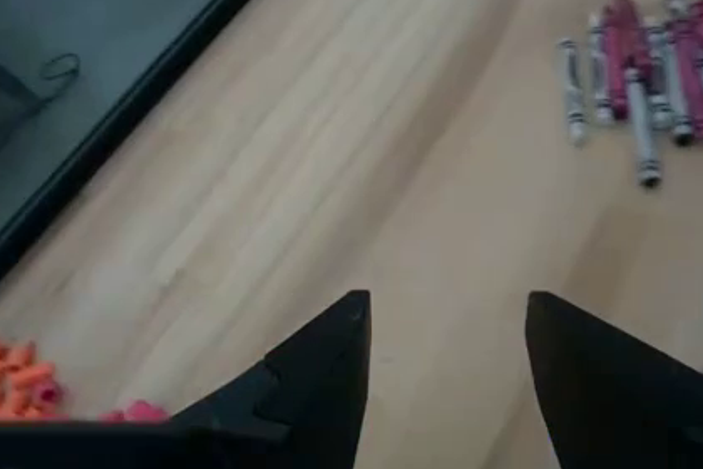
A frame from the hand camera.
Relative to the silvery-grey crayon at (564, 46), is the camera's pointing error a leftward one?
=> Yes.
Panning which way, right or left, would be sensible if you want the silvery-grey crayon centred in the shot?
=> Right.
